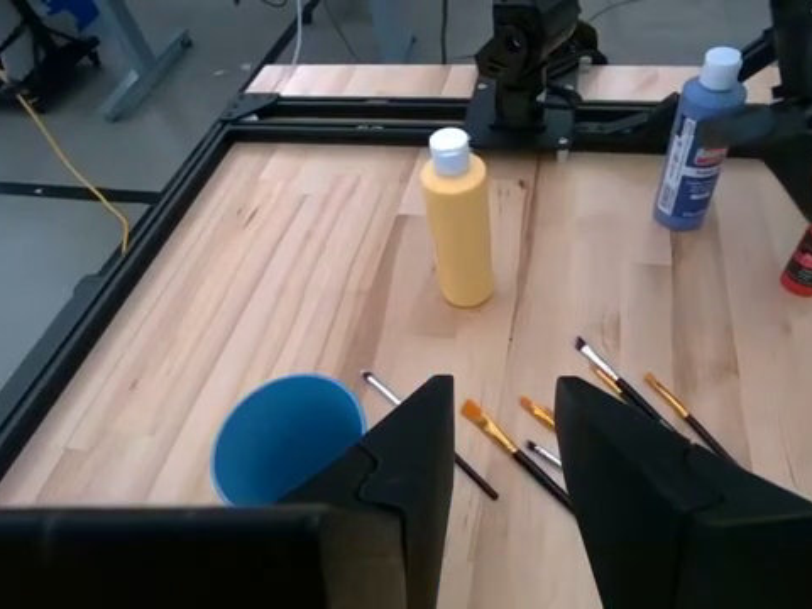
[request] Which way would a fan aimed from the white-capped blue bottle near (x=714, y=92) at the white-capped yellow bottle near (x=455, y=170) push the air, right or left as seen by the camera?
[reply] left
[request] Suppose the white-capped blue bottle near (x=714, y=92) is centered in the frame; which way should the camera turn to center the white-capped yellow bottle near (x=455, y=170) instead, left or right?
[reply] left
